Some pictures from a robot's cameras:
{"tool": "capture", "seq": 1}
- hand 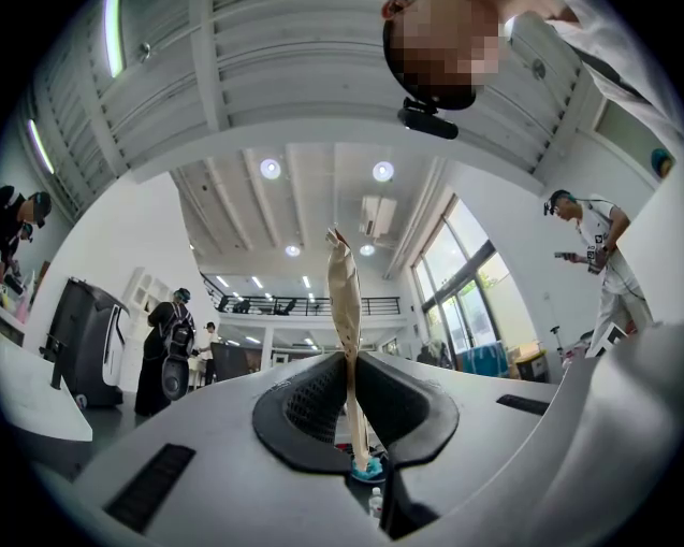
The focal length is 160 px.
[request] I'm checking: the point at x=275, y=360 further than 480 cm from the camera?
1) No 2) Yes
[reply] 1
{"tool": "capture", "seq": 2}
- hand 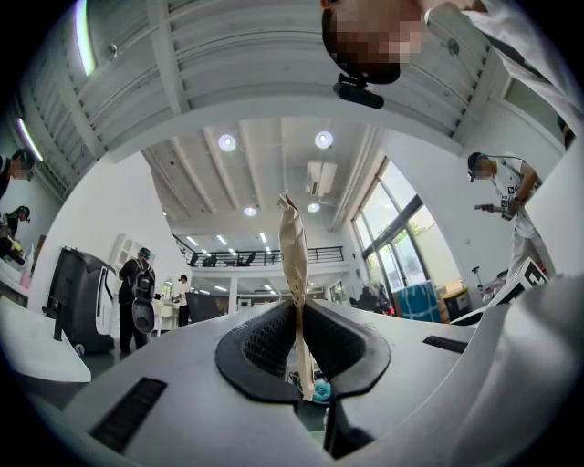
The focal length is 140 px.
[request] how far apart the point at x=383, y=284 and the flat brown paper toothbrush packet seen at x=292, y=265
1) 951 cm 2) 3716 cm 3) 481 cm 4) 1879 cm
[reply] 3
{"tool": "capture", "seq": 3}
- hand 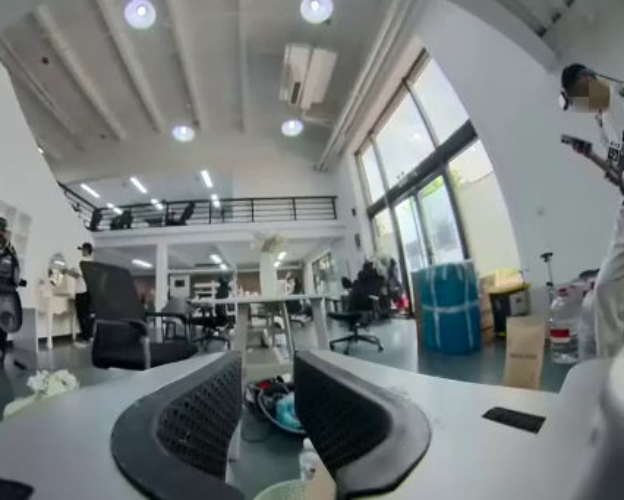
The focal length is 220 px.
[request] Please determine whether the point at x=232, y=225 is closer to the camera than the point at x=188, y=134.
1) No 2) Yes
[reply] 1
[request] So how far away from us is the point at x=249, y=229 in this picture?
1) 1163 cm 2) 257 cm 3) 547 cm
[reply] 3
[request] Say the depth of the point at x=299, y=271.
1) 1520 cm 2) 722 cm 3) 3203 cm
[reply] 2
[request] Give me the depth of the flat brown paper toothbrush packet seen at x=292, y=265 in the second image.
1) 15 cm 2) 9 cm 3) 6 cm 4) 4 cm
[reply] 2
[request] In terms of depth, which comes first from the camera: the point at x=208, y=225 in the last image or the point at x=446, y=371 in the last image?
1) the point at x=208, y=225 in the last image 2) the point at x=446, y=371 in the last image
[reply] 2
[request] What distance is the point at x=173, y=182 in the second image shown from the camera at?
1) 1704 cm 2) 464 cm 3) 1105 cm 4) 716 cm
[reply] 2
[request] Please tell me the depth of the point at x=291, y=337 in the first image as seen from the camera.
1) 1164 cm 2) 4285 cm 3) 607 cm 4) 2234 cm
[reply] 3
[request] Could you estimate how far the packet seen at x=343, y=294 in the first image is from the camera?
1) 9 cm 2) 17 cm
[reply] 1
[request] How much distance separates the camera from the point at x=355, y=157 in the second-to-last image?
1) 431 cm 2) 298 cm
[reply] 1
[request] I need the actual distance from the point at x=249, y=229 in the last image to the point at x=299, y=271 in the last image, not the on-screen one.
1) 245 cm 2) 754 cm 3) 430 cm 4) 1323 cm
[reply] 1
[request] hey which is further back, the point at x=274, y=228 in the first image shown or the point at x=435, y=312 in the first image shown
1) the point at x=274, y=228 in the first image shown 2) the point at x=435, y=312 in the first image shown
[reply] 1
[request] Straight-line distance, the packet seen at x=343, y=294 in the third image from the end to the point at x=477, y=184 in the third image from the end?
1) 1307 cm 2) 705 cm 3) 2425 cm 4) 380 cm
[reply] 4
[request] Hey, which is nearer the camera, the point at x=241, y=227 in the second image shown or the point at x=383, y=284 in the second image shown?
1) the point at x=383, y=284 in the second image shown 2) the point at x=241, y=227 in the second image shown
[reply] 1
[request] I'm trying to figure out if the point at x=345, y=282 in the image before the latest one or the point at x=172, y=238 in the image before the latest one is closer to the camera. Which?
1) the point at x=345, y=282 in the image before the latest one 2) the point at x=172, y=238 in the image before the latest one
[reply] 2
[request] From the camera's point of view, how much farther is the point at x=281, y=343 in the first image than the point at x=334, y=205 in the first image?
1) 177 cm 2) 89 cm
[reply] 2
